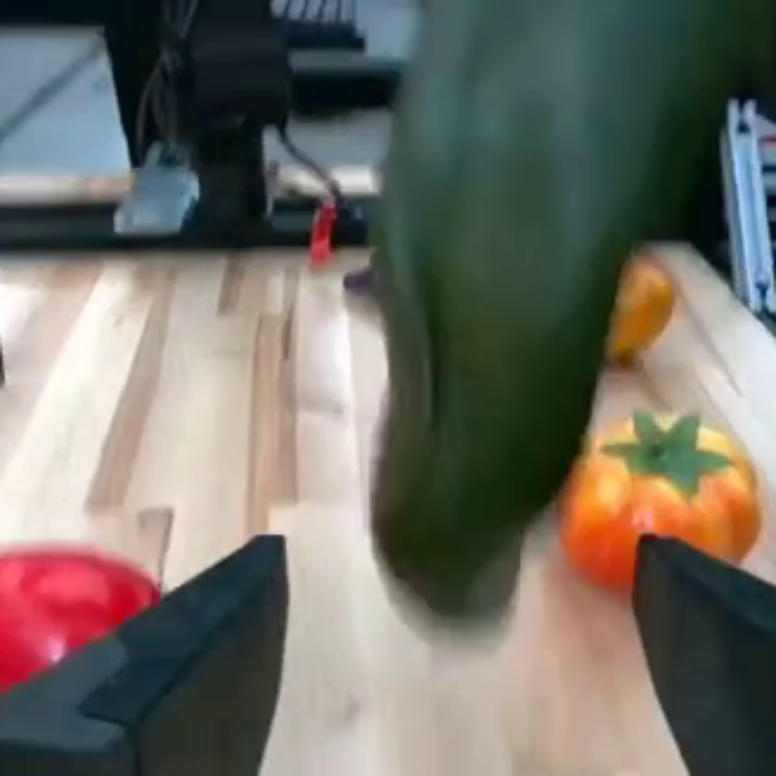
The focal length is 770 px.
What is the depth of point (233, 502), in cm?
36.5
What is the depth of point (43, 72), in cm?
394.5
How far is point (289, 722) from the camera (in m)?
0.275
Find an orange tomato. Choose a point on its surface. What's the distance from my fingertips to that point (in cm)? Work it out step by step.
Where the fingertips would meet: at (465, 567), depth ≈ 11.0 cm
Orange tomato: at (663, 476), depth ≈ 29.2 cm
Ahead = object depth - fingertip depth = 29.2 - 11.0 = 18.2 cm
Right of the fingertips ≈ 9.2 cm
Down from the fingertips ≈ -0.3 cm
Straight-line distance = √(ahead² + right² + down²) = √(18.2² + 9.2² + (-0.3)²) = 20.4 cm
